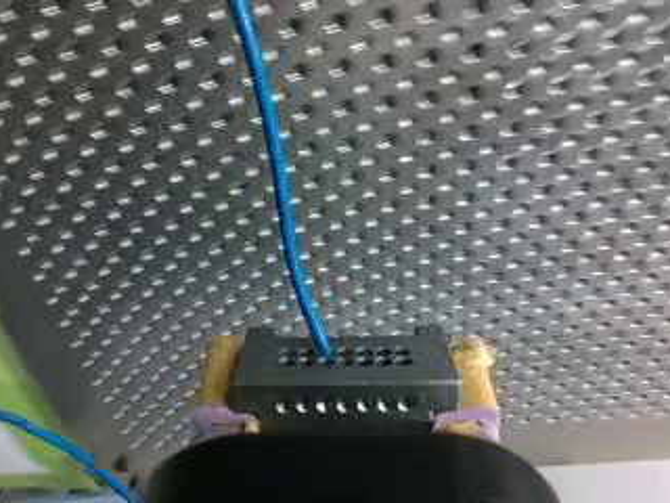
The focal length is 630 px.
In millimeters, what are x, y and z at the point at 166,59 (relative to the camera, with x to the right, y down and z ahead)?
(-76, -86, 289)

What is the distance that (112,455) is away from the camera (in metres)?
0.501

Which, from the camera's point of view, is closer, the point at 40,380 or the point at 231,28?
the point at 231,28

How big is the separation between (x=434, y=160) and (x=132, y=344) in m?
0.232

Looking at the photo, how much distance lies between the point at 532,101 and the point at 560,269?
113 mm

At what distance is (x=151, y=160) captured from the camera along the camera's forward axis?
326mm

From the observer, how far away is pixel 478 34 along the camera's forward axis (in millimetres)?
279

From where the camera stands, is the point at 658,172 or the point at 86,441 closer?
the point at 658,172

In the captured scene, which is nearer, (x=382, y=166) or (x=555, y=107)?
(x=555, y=107)

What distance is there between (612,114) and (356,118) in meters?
0.122

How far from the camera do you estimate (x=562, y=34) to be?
0.279m

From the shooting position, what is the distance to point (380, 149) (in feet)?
1.039

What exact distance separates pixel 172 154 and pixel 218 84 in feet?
0.149

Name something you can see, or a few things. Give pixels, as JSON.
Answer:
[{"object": "black connector", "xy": [344, 388]}, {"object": "blue cable", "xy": [279, 179]}]

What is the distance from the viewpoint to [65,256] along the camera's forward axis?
0.366m

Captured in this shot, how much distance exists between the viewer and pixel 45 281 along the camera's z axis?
37.8cm

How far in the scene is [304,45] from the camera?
28.4 cm

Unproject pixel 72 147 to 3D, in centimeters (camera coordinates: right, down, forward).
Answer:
(-13.1, -5.2, 31.8)
